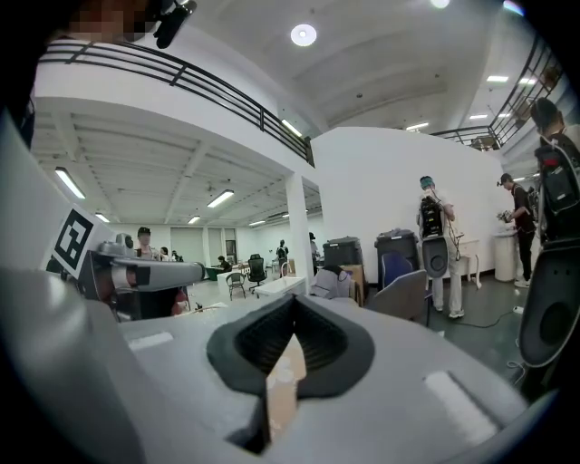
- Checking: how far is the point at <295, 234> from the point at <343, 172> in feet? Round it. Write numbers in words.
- Five feet.
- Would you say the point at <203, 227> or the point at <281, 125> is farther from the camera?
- The point at <203, 227>.
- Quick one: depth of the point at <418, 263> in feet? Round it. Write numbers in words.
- Four feet.
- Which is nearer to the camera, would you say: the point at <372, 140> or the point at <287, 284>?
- The point at <287, 284>.
